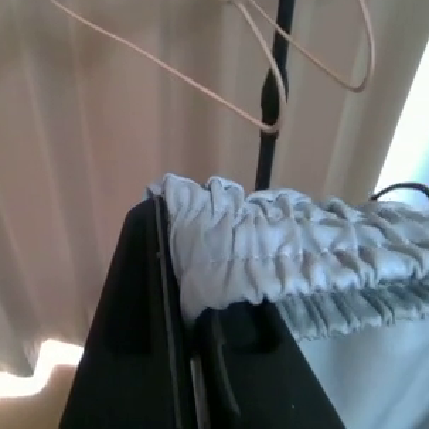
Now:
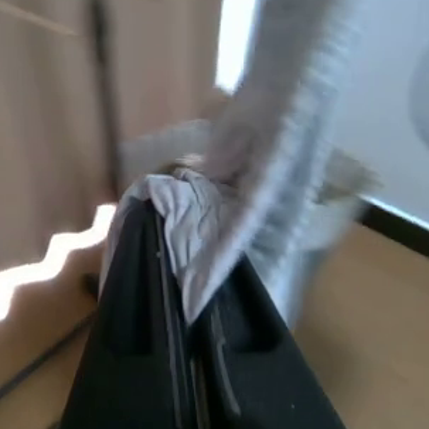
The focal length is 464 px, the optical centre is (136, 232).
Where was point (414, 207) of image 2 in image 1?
out of view
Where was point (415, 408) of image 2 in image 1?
out of view
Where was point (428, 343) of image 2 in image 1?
out of view
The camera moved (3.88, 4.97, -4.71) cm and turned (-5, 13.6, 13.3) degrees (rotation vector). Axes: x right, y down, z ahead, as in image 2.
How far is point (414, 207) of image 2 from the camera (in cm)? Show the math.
In image 1: out of view, so can't triangulate
Estimated depth ≈ 127.2 cm
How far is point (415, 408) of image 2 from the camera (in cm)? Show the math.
In image 1: out of view, so can't triangulate
Estimated depth ≈ 98.8 cm
